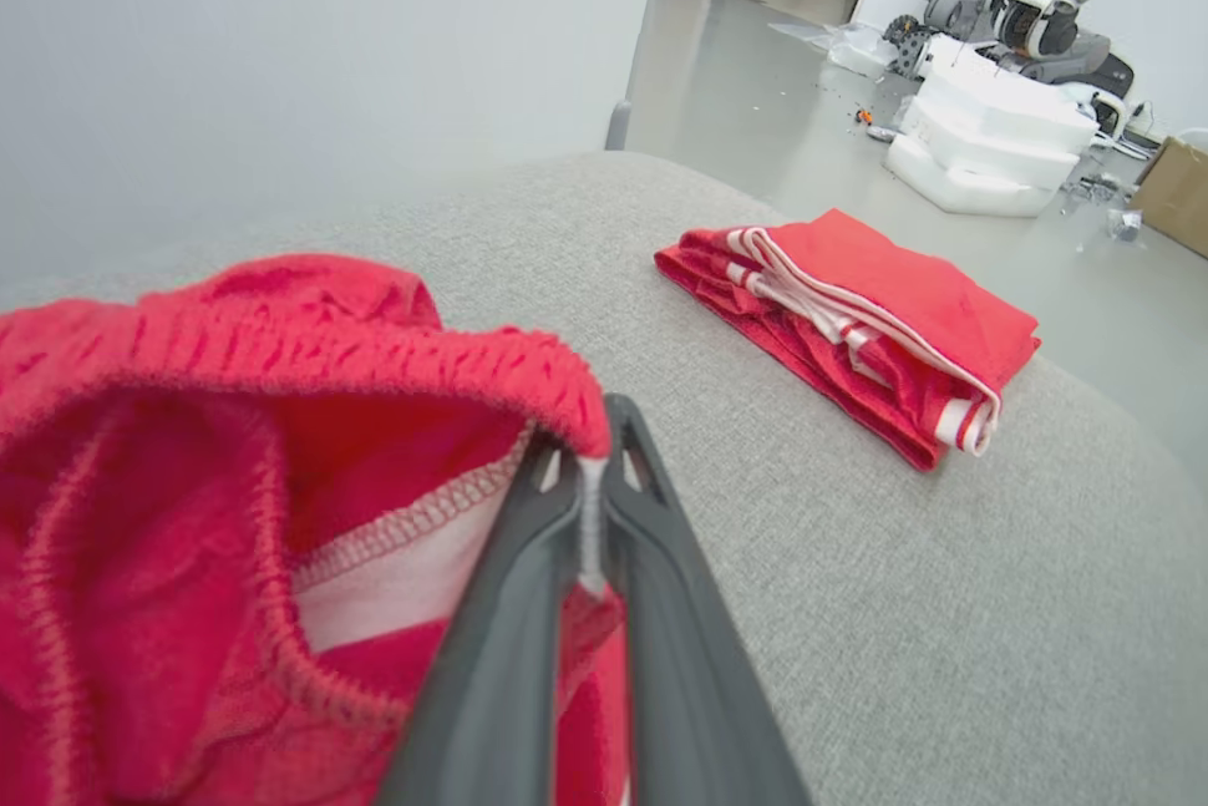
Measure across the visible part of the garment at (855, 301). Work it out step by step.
Physical size: about 13.1 cm
Opposite edges: (758, 227), (999, 411)
Apparent size = sqrt((999 - 758)^2 + (411 - 227)^2) = 303 px
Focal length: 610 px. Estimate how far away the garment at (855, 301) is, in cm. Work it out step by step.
Distance = focal length * physical size / apparent size = 610 * 13.1 / 303 = 26.4 cm
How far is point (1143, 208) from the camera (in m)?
1.853
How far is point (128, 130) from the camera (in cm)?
50.5
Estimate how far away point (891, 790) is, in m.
0.165
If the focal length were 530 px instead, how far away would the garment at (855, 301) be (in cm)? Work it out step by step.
Distance = focal length * physical size / apparent size = 530 * 13.1 / 303 = 22.9 cm
